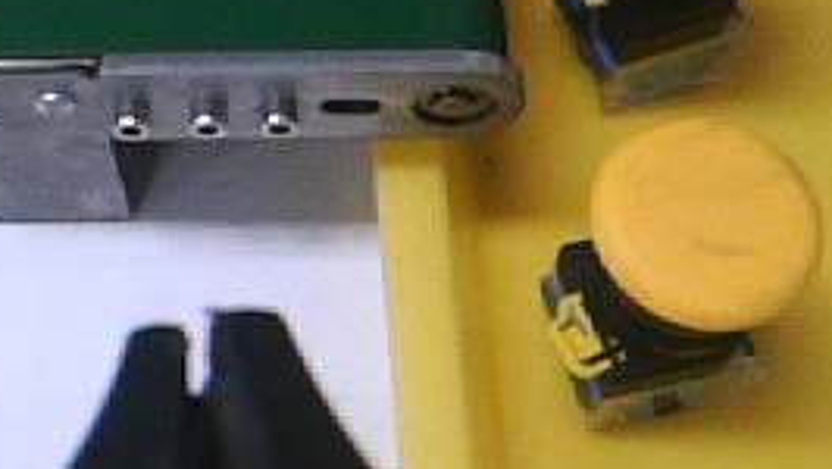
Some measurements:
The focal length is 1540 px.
### Give me the width of the yellow button at [708, 220], please. Use cm.
3.7 cm

### i need the depth for the yellow button at [708, 220]
Use cm.
26.2 cm

